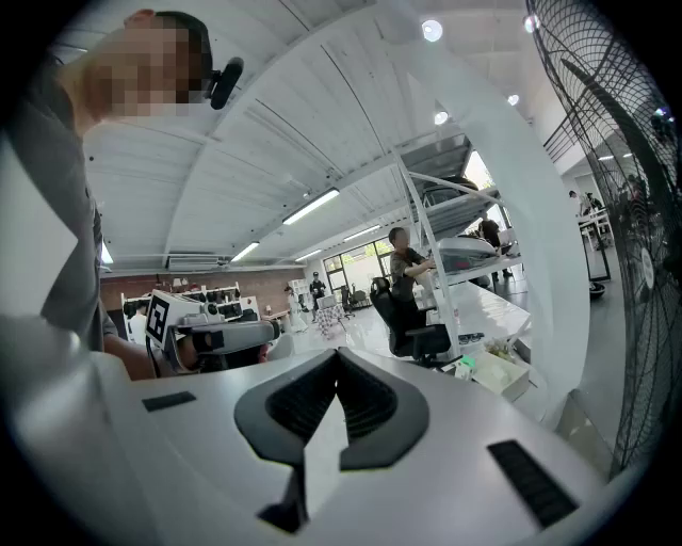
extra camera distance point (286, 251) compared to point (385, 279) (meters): 3.49
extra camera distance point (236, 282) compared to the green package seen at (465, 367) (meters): 4.04
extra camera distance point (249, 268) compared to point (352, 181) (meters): 2.21
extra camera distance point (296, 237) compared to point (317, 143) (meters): 2.77
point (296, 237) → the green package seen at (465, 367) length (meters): 4.64
